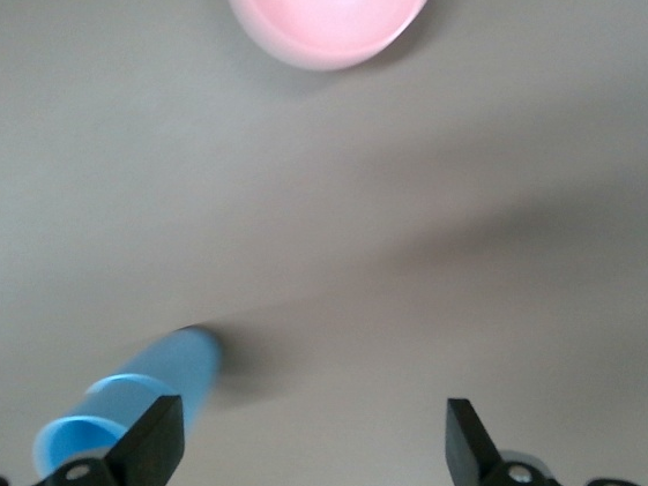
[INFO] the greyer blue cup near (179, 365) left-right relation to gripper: Left.
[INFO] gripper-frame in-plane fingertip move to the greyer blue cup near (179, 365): Left: 12.5 cm, down: 6.0 cm.
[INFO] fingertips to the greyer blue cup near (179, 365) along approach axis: 19.4 cm.
